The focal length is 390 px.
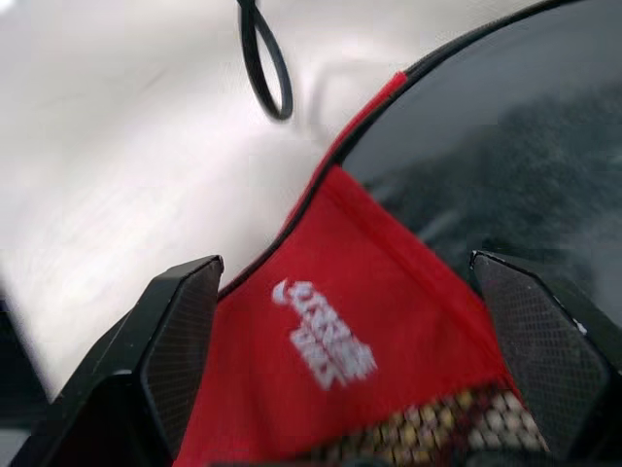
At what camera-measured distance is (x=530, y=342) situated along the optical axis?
78 mm

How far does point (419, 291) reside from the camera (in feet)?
0.37

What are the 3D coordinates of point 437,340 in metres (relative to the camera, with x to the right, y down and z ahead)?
(0.037, 0.030, 0.106)

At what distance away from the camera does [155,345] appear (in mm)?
63

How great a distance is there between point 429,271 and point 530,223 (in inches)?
1.28

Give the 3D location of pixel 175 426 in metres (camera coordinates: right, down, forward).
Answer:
(-0.024, 0.035, 0.069)

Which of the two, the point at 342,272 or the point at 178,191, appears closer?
the point at 342,272

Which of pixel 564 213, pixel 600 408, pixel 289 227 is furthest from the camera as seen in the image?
pixel 289 227

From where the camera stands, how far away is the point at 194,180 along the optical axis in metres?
0.18

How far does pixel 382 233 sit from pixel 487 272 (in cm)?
3.5

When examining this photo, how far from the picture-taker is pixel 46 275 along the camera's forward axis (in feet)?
0.61

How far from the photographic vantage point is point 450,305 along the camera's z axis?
0.11 meters

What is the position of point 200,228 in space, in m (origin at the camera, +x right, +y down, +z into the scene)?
(-0.046, -0.002, 0.168)

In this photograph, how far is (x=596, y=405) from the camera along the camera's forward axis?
6.1 cm

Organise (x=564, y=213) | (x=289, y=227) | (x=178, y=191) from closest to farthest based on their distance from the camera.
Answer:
1. (x=564, y=213)
2. (x=289, y=227)
3. (x=178, y=191)

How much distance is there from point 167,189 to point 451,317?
14.2 cm

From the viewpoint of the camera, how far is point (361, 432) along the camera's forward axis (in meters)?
0.10

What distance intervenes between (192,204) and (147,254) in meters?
0.03

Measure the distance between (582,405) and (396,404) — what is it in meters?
0.05

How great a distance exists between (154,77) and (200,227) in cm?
12.6

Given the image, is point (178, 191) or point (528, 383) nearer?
point (528, 383)

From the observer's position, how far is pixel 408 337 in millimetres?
108

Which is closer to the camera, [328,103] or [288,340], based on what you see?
[288,340]
